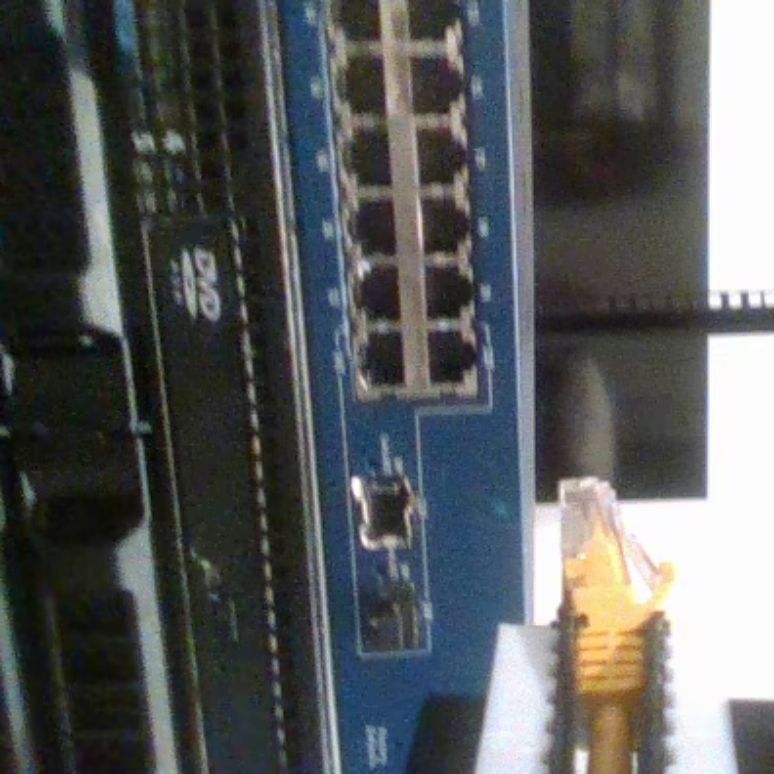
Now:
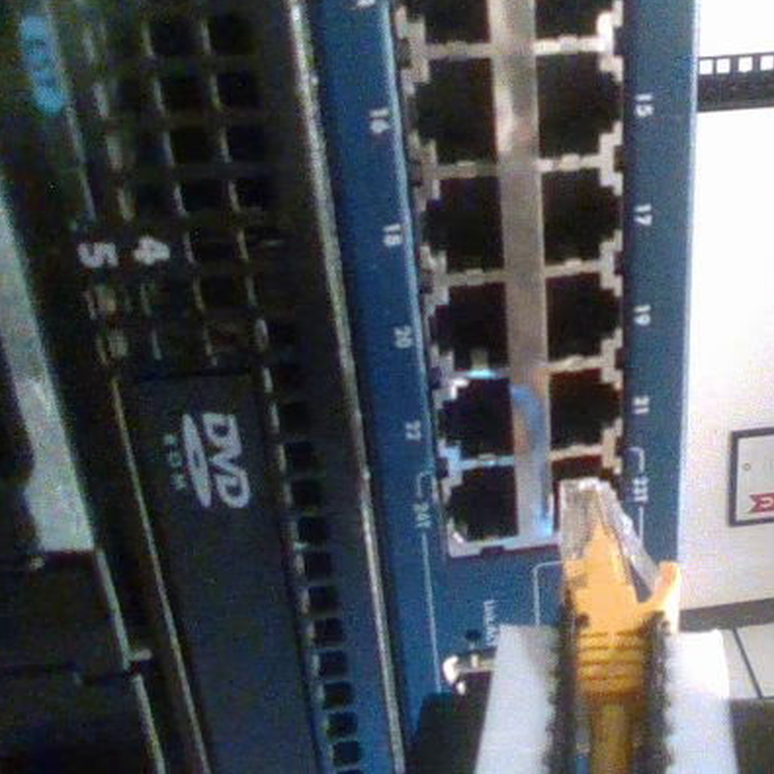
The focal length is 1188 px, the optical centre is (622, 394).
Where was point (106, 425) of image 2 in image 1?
[138, 251]
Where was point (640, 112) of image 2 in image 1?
[473, 90]
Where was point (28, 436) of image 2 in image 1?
[89, 239]
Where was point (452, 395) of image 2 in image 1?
[360, 275]
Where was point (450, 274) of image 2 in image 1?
[359, 189]
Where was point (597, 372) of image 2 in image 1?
[454, 267]
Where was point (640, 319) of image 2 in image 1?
[480, 230]
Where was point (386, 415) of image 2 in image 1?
[315, 283]
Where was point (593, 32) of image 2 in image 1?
[443, 39]
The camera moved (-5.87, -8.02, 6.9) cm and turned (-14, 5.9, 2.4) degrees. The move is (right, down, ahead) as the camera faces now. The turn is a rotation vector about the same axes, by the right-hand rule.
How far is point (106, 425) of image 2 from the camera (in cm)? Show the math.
Match in image 1: (138, 251)
Lens distortion: small
Corrected for the turn = (138, 251) rotated by (14, -5.9, -2.4) degrees = (-61, -49)
Disparity in y = -49 − 425 = -474 px
Pixels from centre = -49 − 394 = -443 px
Depth = (focal length × move down − pixels from centre × move ahead) / disparity = (1188 × (-8.02) − (-443) × 6.9) / (-474) = (-9527.76 − (-3056.7)) / (-474) = -6471.06 / (-474) = 13.7 cm
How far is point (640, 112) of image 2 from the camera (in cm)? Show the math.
Match in image 1: (473, 90)
Lens distortion: small
Corrected for the turn = (473, 90) rotated by (14, -5.9, -2.4) degrees = (303, -247)
Disparity in y = -247 − 112 = -359 px
Pixels from centre = -247 − 394 = -641 px
Depth = (focal length × move down − pixels from centre × move ahead) / disparity = (1188 × (-8.02) − (-641) × 6.9) / (-359) = (-9527.76 − (-4422.9)) / (-359) = -5104.86 / (-359) = 14.2 cm
